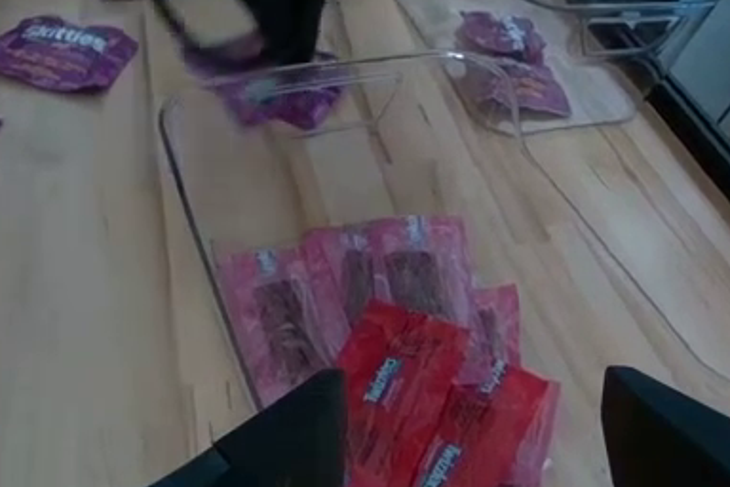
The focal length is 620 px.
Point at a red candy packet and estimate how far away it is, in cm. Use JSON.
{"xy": [403, 350], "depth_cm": 30.0}
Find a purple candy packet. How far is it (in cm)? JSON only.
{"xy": [504, 37], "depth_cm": 51.3}
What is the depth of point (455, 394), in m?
0.289
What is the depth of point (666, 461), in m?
0.080
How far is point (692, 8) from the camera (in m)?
0.507
